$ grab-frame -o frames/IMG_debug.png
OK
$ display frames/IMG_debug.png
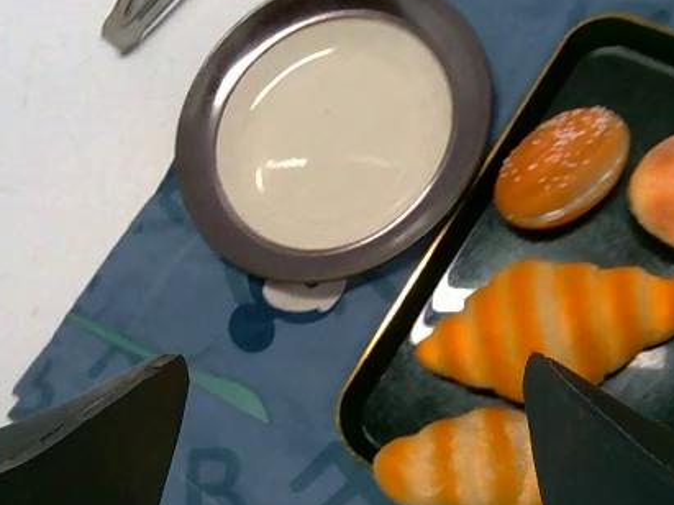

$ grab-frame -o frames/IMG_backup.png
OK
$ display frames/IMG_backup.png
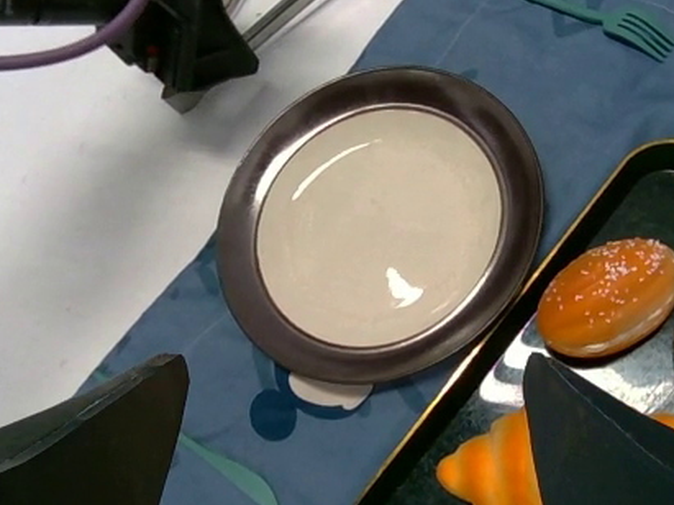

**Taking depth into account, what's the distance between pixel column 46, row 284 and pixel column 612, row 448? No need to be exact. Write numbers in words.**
Fifty-four centimetres.

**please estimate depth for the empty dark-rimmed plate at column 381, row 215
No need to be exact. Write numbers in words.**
Forty-four centimetres.

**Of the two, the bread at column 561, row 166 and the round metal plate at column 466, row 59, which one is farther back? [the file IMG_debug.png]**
The round metal plate.

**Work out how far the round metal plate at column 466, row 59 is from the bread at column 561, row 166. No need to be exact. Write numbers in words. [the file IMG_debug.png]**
Eleven centimetres.

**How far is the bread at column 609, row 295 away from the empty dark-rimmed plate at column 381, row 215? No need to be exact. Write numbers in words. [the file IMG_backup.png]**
Seventeen centimetres.

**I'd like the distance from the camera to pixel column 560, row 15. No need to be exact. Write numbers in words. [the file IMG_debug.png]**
Forty-two centimetres.

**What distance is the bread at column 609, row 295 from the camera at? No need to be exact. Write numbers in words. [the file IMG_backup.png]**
Thirty-three centimetres.

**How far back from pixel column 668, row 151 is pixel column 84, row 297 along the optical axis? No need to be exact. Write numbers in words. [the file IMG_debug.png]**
Sixteen centimetres.

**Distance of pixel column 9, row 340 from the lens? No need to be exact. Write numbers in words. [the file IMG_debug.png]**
Fifty-two centimetres.

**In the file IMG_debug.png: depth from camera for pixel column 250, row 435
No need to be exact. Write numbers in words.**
Forty-two centimetres.

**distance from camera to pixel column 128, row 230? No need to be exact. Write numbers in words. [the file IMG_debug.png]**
Fifty centimetres.

